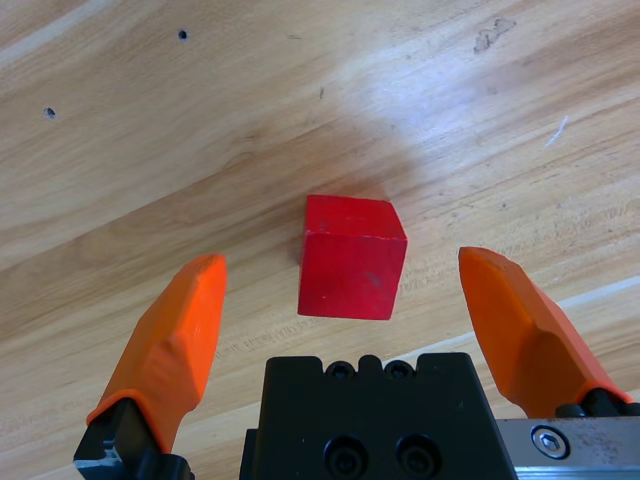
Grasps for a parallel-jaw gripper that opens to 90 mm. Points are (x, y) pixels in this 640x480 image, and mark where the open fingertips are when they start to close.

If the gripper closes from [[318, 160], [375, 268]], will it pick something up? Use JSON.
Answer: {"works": false, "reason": "finger_hits_object"}

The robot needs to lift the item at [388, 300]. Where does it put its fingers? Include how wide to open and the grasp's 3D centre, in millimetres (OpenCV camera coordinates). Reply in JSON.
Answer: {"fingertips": [[276, 237], [410, 248]], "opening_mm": 62, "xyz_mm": [12, 0, 180]}

